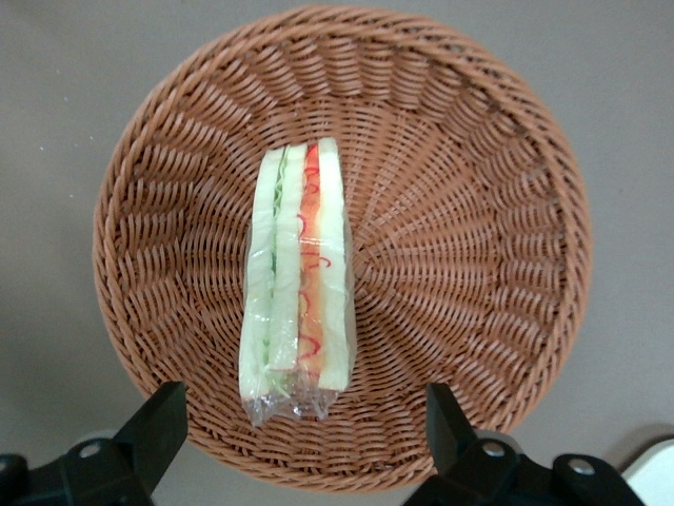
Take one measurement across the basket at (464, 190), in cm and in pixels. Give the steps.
Physical size ~ 29.1 cm
Edge pixels: (94, 248), (590, 248)
Size in the image = 590 - 94 = 496 px
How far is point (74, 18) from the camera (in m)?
0.266
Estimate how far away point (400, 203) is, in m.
0.272
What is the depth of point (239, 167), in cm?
26.9
